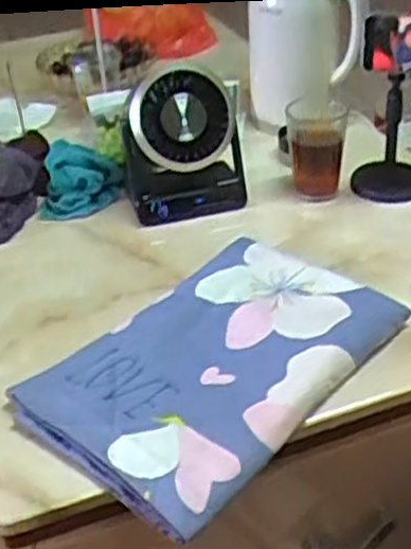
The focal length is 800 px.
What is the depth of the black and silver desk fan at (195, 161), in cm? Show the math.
Edges: (183, 62), (183, 221)
Physical span ≈ 22.8 cm
Apparent span = 221 - 62 = 159 px
Depth = focal length · physical span / apparent span = 800 · 22.8 / 159 = 114.7 cm
